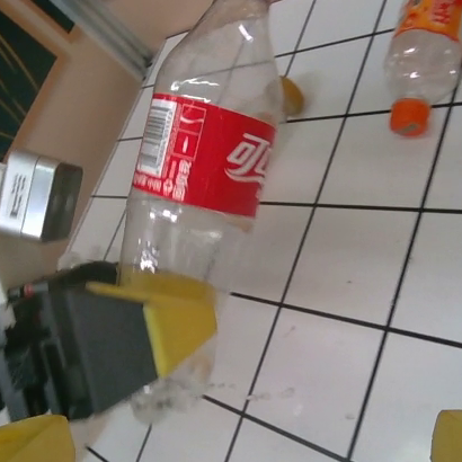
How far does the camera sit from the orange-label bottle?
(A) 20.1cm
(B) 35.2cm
B
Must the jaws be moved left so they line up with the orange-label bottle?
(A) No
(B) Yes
A
